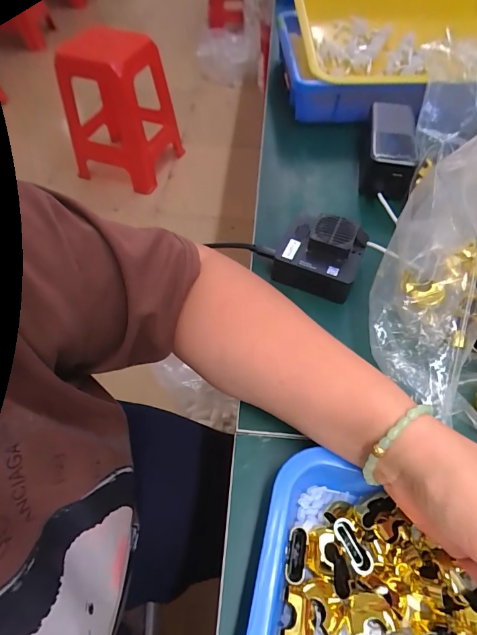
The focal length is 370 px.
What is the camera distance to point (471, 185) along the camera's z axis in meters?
0.273

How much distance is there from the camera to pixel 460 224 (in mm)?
312

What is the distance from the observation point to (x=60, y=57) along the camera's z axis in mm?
1258

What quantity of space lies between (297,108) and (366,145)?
4.50 inches

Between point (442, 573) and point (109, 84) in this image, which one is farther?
point (109, 84)

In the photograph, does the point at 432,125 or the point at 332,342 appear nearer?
the point at 332,342

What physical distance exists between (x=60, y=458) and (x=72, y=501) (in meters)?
0.032

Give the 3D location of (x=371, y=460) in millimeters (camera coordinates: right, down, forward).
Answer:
(79, 85, 221)

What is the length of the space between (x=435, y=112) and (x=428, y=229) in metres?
0.221

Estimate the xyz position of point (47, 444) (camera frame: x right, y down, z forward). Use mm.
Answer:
(-113, 75, 221)

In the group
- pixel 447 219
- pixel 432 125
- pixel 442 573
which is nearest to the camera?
pixel 442 573

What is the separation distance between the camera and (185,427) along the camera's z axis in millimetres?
558

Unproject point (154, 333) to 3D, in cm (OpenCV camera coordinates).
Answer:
(-6.2, 1.2, 27.9)

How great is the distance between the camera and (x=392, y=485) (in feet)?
0.731

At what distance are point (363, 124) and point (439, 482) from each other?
1.623ft

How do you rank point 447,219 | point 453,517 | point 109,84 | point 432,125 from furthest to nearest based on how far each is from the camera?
point 109,84 > point 432,125 > point 447,219 > point 453,517

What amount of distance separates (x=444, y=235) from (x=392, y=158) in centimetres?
14.7

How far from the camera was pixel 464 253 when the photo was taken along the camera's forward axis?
1.115 feet

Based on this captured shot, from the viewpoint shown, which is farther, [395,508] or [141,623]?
[141,623]

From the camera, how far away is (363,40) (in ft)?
1.804

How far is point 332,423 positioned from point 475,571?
111mm

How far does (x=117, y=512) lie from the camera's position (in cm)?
27.4

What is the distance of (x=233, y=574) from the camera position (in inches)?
9.73
